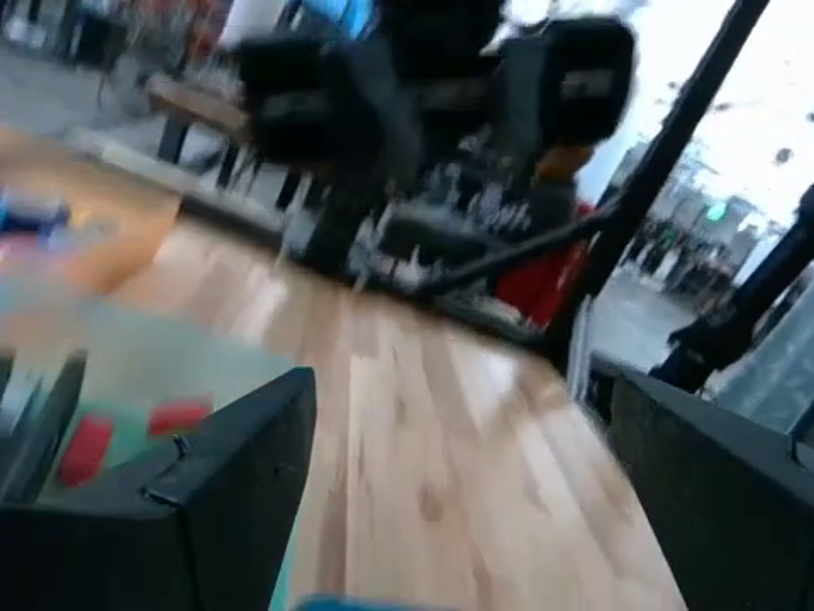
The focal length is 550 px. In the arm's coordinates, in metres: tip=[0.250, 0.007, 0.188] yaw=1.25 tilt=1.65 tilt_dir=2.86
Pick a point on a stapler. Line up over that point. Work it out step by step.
Stapler: at (19, 425)
Going straight down, the gripper lands: below the picture
Error right in the picture: about -0.161 m
Error up in the picture: about 0.142 m
Picture right, in the arm's axes = (cos(yaw), sin(yaw)) = (cos(1.25), sin(1.25)) = (0.315, 0.949)
Picture up, in the arm's axes = (-sin(yaw), cos(yaw)) = (-0.949, 0.315)
Move = error right * picture right + error up * picture up = -0.161 * (0.315, 0.949) + 0.142 * (-0.949, 0.315) = (-0.185, -0.108) m
Target = tip + move = (0.250, 0.007) + (-0.185, -0.108) = (0.065, -0.101) m
Length of the move = sqrt((-0.185)^2 + (-0.108)^2) = 0.214 m
Lined up before moving (within 0.02 m)? 0.214 >= 0.02, so no
